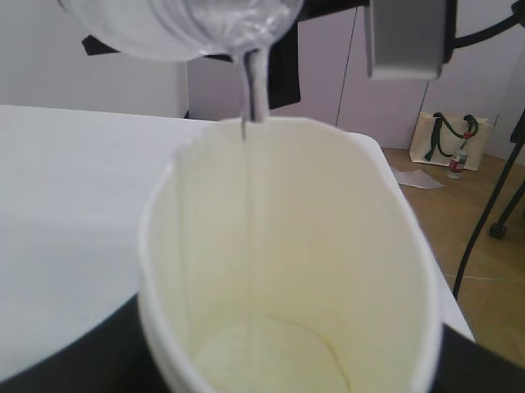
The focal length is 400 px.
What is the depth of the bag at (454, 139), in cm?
188.7
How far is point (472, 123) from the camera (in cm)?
198.8
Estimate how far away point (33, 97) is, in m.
0.773
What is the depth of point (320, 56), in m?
1.837
